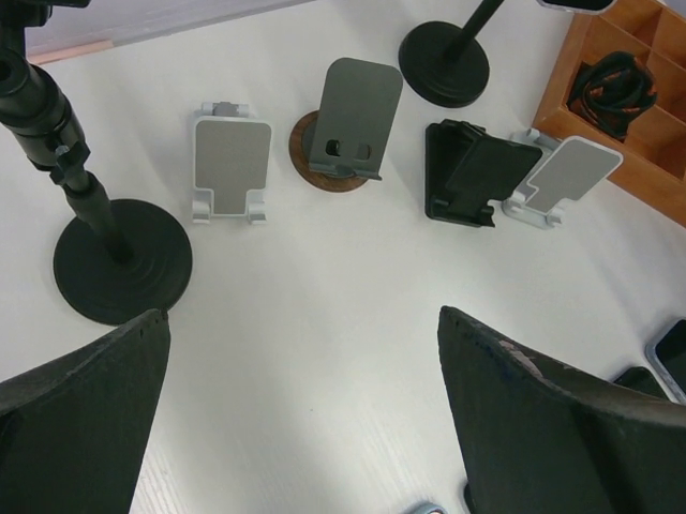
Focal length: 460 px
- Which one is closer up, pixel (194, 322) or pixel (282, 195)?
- pixel (194, 322)
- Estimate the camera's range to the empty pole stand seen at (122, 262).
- 37.0 cm
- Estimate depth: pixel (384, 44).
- 54.8 cm
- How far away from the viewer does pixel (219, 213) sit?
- 41.3 cm
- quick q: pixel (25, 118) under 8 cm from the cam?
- no
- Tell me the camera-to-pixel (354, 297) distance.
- 44.5 cm
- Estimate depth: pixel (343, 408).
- 41.1 cm
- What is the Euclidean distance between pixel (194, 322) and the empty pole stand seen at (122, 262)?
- 7.8 cm
